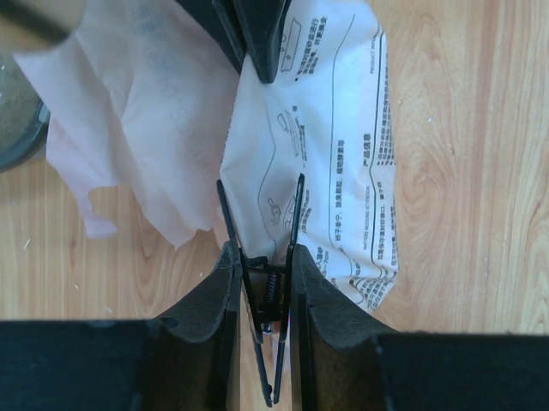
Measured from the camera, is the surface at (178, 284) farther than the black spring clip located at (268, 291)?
Yes.
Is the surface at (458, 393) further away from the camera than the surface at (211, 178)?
No.
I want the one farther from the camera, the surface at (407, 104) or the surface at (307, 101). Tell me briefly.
Farther: the surface at (407, 104)
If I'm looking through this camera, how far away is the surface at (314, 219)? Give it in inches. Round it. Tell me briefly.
Its depth is about 8 in.
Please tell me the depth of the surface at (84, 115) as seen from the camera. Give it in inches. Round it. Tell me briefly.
Somewhere near 7 in.
